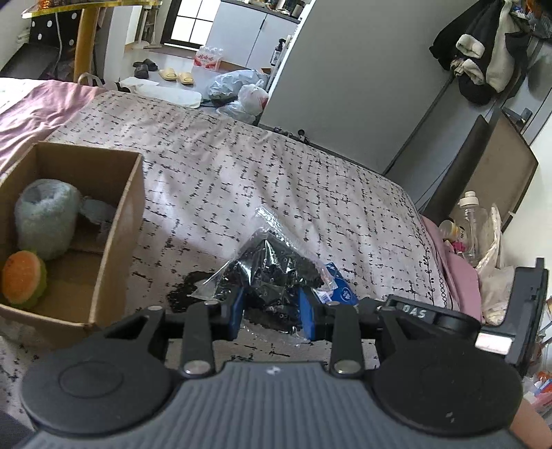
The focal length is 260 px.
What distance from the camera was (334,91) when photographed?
127.5cm

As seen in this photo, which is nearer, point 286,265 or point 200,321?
point 200,321

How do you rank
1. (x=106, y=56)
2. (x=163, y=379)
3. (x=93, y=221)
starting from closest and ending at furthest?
1. (x=163, y=379)
2. (x=93, y=221)
3. (x=106, y=56)

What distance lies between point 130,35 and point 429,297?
313.2cm

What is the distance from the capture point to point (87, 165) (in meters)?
0.224

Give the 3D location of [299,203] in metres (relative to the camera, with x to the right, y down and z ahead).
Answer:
(0.046, -0.046, 0.434)

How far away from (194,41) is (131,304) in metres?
3.186

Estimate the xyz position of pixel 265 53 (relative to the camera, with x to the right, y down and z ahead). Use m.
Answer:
(-0.064, -1.701, 2.045)

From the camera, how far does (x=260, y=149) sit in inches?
20.06

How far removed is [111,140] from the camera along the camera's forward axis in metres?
0.384

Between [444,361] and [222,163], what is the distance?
44.2 cm

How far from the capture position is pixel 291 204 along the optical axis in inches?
16.70

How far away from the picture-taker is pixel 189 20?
6.889 feet

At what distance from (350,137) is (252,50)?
144.6cm

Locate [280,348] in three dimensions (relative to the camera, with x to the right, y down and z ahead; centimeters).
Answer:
(0.9, 12.5, 25.4)

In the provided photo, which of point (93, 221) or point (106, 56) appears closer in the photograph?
point (93, 221)

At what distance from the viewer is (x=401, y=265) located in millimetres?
421

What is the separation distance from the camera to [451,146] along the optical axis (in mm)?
1048

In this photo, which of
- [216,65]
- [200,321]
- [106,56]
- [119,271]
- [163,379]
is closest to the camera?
[163,379]

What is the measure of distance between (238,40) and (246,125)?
213.9cm

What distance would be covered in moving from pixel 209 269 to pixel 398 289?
1.001ft

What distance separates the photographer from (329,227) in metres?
0.427

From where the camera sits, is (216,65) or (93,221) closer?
(93,221)
